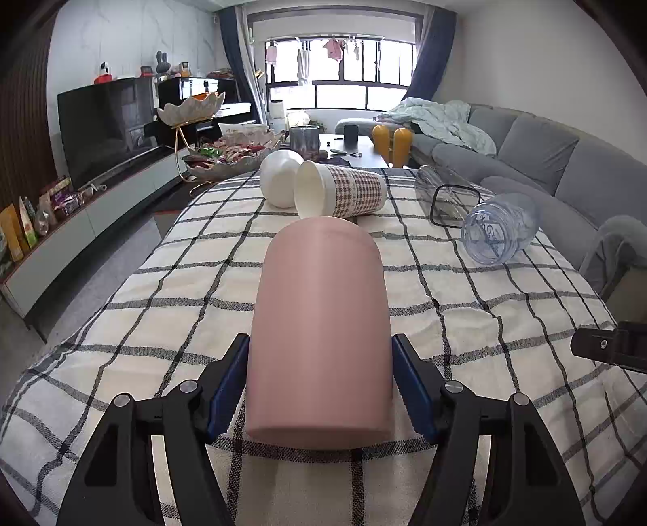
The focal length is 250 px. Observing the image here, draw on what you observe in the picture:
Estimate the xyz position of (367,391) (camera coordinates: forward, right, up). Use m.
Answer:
(0.080, 0.017, -0.041)

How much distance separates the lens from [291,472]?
93mm

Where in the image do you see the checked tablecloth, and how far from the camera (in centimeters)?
[485,324], 16.3 centimeters

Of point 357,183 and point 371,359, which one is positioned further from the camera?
point 357,183

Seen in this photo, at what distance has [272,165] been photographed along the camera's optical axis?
0.962 feet

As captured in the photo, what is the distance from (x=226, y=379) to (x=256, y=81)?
12.512ft

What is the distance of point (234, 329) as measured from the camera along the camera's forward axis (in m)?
0.165

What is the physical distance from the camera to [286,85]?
3591 mm

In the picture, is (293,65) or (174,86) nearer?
(174,86)

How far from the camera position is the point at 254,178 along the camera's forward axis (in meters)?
0.422

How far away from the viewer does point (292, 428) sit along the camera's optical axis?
70mm

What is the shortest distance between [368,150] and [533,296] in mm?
1109

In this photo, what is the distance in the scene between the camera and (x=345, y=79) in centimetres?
354.8

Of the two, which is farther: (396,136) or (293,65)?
(293,65)

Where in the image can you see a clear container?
(445, 194)

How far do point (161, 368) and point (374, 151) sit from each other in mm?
1242

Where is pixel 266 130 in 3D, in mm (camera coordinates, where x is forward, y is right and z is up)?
(714, -179, 481)

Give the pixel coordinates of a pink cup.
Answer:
(320, 336)

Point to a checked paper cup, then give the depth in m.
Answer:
(343, 192), 0.244 m

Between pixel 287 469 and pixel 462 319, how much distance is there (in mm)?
159

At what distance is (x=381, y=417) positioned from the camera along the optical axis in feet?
0.252
